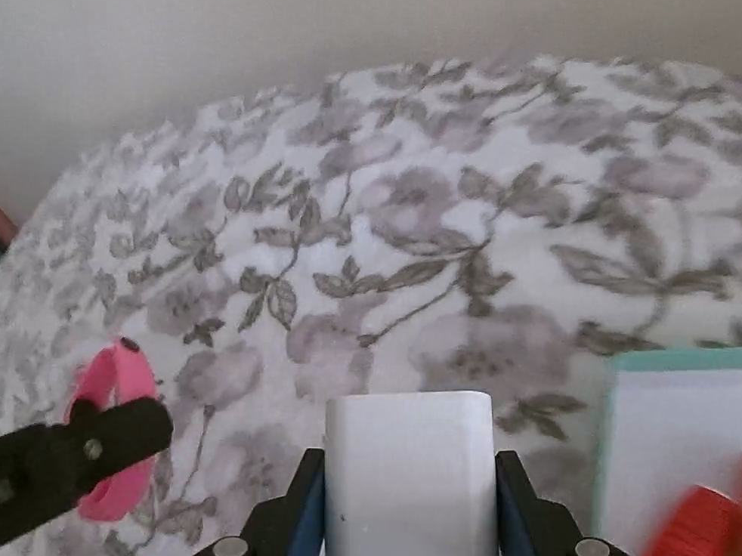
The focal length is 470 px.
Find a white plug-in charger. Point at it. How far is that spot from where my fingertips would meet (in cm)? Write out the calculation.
Where the fingertips would meet: pixel (408, 468), depth ≈ 12.9 cm
White plug-in charger: pixel (411, 477), depth ≈ 9.9 cm
Ahead = object depth - fingertip depth = 9.9 - 12.9 = -3.0 cm
Right of the fingertips ≈ 0.0 cm
Down from the fingertips ≈ -0.7 cm
Straight-line distance = √(ahead² + right² + down²) = √((-3.0)² + 0.0² + (-0.7)²) = 3.1 cm
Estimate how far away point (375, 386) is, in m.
0.23
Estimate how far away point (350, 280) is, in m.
0.27
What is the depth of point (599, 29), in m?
0.32
